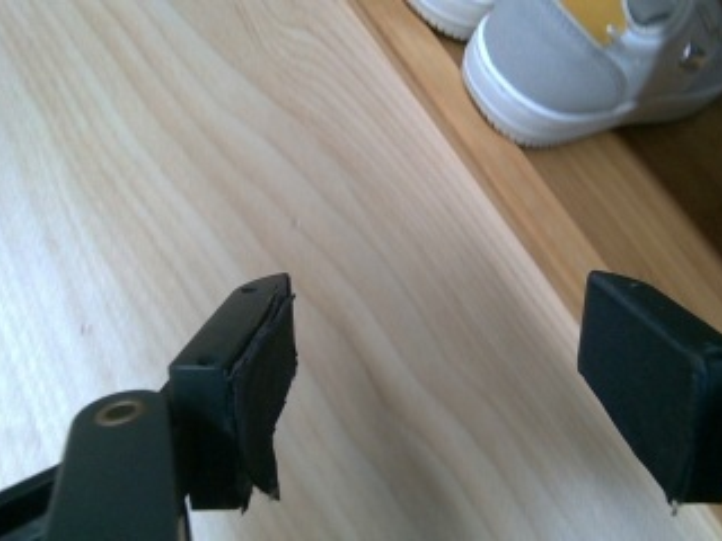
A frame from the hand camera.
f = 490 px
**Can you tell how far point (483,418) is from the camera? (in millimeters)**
167mm.

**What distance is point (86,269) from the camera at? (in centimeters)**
16.5cm.

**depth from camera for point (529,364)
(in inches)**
6.9in.

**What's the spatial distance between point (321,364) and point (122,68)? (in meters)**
0.136m.

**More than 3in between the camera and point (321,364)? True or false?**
True.

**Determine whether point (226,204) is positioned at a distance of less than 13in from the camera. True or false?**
True.

